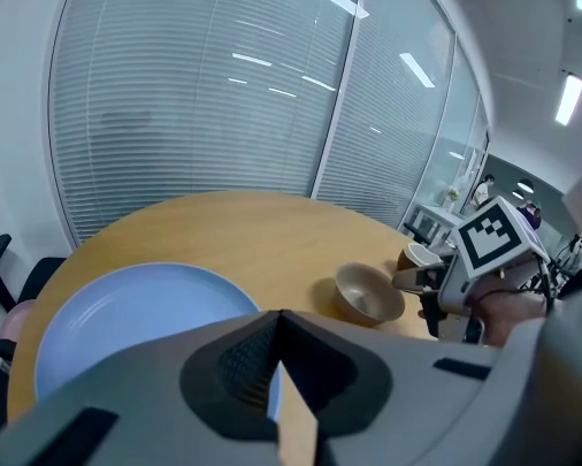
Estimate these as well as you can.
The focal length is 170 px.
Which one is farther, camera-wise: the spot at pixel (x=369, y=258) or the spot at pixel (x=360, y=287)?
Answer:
spot at pixel (x=369, y=258)
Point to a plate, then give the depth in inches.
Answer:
(x=127, y=304), 6 inches
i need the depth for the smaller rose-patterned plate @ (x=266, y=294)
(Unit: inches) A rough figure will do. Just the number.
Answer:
Can't see any smaller rose-patterned plate.
